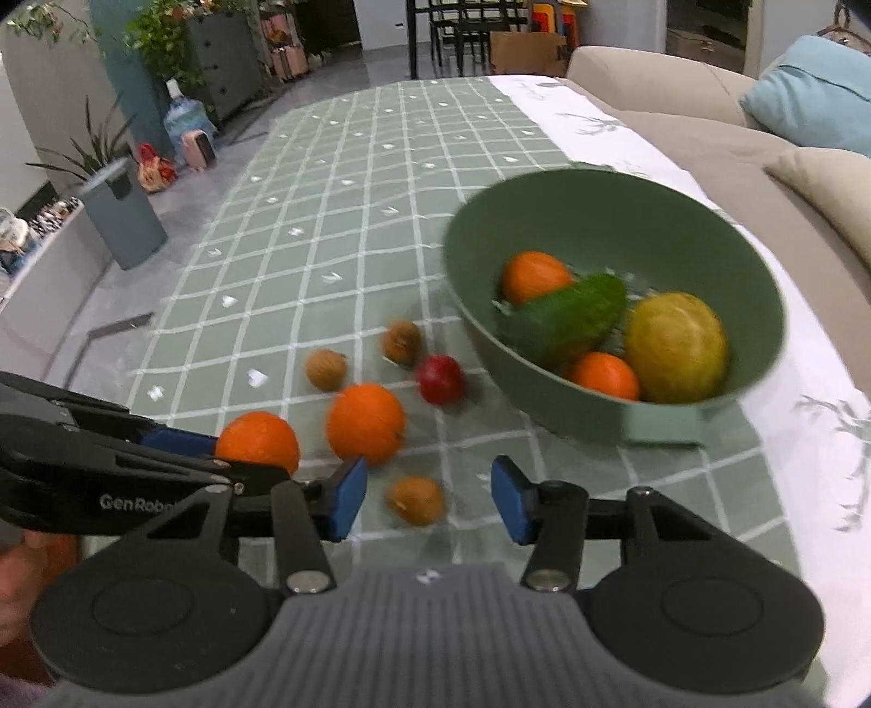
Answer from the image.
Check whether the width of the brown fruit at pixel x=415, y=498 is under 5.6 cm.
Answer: yes
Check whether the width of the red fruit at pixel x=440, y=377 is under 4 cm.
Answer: yes
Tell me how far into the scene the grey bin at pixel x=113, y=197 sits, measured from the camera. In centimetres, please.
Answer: 104.0 cm
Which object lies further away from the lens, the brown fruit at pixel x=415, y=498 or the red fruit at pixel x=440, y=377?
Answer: the red fruit
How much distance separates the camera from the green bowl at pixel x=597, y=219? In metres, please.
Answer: 0.267 m
